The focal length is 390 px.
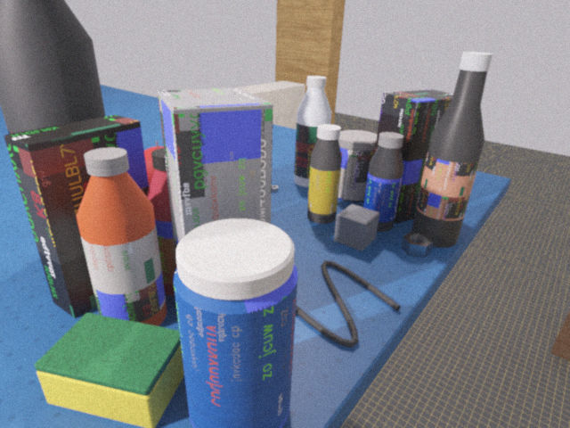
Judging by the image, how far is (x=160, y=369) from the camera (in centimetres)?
26.4

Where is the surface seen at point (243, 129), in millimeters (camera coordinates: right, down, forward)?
(-29, -59, 268)

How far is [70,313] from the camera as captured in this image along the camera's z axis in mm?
361

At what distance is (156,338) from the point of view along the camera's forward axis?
289mm

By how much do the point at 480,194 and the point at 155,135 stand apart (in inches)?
28.04

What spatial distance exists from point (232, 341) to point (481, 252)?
2.31 m

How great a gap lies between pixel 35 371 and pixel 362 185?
0.46 meters

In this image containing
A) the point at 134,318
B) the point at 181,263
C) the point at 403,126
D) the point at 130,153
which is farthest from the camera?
the point at 403,126

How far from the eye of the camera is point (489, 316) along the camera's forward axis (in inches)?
67.60

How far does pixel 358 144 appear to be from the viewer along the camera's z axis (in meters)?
0.57

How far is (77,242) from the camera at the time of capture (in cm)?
34.1

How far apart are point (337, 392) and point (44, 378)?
21.1 cm

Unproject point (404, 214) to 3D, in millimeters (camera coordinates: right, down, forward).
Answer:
(172, 1, 554)

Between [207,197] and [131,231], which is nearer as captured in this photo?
[207,197]

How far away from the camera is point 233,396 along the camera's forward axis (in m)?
0.23

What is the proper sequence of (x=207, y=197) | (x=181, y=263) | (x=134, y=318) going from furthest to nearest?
(x=134, y=318), (x=207, y=197), (x=181, y=263)

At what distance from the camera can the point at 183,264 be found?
0.20 m

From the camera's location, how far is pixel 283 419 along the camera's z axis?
0.870 feet

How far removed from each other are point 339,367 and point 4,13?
1.315 ft

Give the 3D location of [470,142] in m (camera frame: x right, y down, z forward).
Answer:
(0.210, -0.081, 0.436)

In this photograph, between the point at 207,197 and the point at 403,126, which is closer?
the point at 207,197

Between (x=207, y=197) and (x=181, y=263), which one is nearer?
(x=181, y=263)

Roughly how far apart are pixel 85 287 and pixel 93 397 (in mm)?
124
